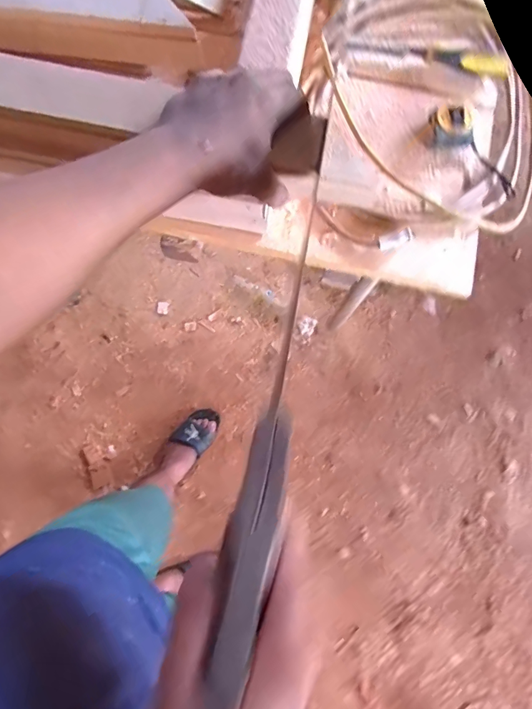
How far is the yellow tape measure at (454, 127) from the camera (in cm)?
58.0
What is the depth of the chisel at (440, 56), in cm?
61.0
